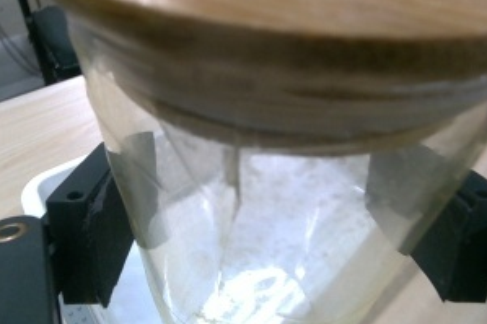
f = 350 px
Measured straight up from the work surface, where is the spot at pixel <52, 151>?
Roughly 0.0 cm.
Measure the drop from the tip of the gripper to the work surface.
Roughly 17.8 cm.
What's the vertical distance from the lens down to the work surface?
Roughly 26.0 cm.
